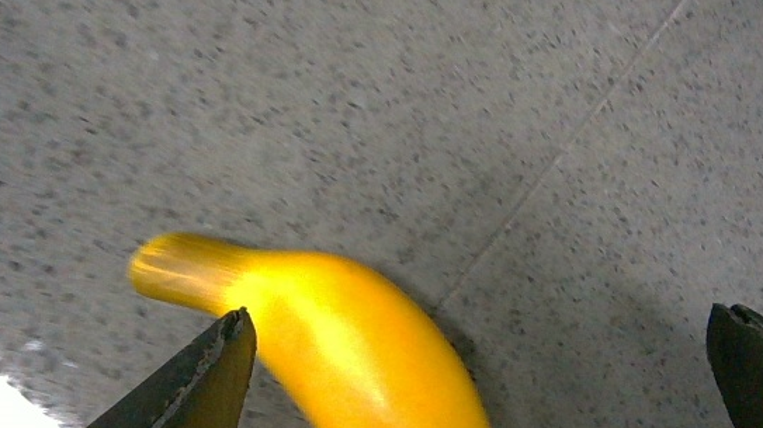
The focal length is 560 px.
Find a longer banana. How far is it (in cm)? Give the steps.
Position in the image: (366, 364)
Edge pixels: (301, 409), (415, 304)
Apparent size = √((415 − 301)² + (409 − 304)²) = 155 px
Real size ≈ 3.4 cm
Distance from the camera = focal length × real size / apparent size = 560 × 3.4 / 155 = 12.3 cm
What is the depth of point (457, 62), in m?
0.188
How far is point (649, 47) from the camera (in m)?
0.211
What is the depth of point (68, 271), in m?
0.143
